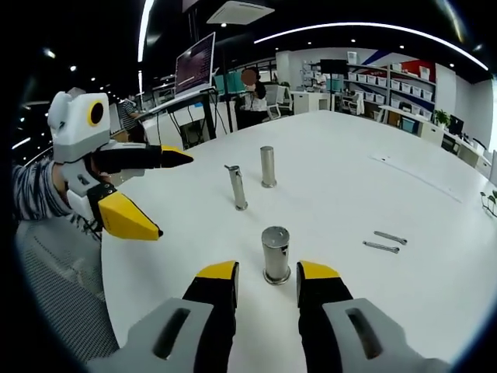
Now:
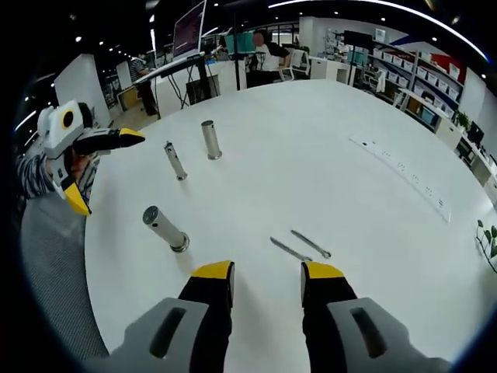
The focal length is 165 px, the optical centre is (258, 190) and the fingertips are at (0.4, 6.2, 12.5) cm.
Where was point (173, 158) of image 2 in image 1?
[238, 184]
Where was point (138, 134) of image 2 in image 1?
[186, 154]
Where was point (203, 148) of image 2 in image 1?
[256, 177]
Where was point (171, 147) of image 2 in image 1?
[238, 170]
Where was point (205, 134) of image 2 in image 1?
[263, 161]
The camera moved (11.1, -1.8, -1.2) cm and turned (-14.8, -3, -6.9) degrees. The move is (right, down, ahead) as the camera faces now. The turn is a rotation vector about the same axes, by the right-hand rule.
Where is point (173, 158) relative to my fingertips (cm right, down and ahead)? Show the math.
In image 1: (238, 184)
Lens distortion: too large to triangulate
Estimated depth ≈ 20.5 cm
Right of the camera ≈ -11.9 cm
Down from the camera ≈ -4.5 cm
From the fingertips = (right, down, depth) - fingertips = (-11.9, -4.5, 20.5) - (0.4, 6.2, 12.5) = (-12.3, -10.7, 8.0) cm
Would closing now pinch that exact spot? no
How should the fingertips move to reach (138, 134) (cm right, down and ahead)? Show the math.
In image 1: (186, 154)
Lens distortion: too large to triangulate
Estimated depth ≈ 19.5 cm
Right of the camera ≈ -18.7 cm
Down from the camera ≈ -8.6 cm
From the fingertips = (right, down, depth) - fingertips = (-18.7, -8.6, 19.5) - (0.4, 6.2, 12.5) = (-19.1, -14.8, 7.0) cm
Would closing now pinch that exact spot? no
